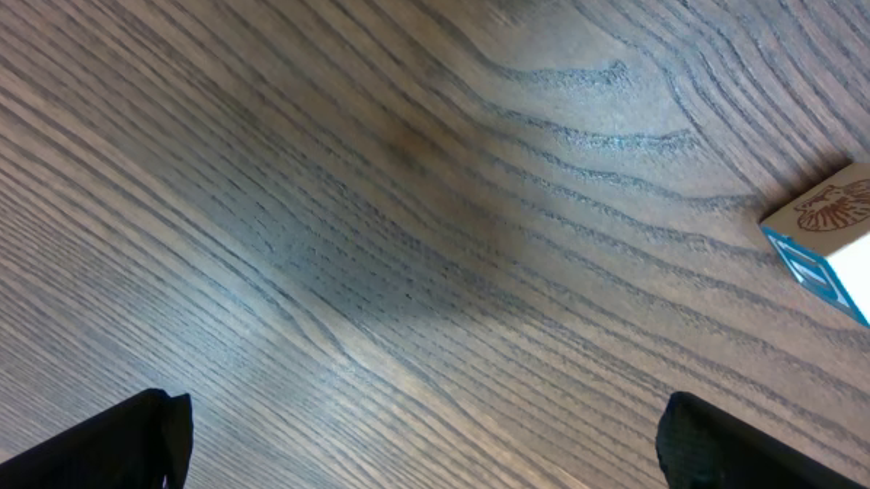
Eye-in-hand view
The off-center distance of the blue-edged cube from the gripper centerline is 11.5 centimetres to the right.
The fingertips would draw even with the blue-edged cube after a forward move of 4.8 centimetres.
